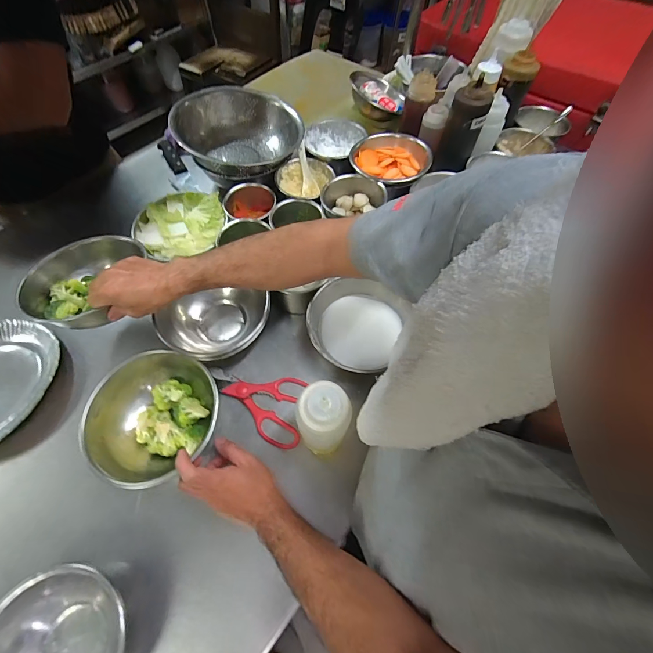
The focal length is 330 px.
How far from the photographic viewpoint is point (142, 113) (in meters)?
1.94

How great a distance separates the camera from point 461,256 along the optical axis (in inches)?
9.55

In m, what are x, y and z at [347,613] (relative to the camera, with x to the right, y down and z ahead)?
(0.018, 0.250, 0.306)

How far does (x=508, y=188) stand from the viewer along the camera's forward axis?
230 millimetres

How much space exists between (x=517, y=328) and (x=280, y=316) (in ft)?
1.47

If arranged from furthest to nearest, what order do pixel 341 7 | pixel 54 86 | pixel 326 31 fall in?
pixel 326 31 → pixel 341 7 → pixel 54 86

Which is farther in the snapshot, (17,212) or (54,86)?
(17,212)

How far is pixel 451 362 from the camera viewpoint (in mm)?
207

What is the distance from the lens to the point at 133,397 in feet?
1.64

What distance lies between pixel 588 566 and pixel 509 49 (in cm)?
87.3

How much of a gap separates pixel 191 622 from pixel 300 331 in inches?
15.68

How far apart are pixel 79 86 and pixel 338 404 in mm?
2301

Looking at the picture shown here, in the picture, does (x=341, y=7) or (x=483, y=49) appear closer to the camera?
(x=483, y=49)

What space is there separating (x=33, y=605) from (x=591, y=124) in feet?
4.28

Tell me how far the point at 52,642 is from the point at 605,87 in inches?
53.06

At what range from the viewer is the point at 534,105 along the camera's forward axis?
744mm

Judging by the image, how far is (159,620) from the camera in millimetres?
411

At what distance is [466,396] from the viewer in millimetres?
205

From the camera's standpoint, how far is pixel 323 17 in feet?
5.63

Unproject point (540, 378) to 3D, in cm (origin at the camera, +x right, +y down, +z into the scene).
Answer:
(11.2, 2.6, 17.6)

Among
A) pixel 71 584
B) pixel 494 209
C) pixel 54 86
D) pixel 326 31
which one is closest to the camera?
pixel 494 209

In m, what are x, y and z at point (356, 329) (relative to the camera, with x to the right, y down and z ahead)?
(0.049, 0.003, 0.552)

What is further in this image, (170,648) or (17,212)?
(17,212)
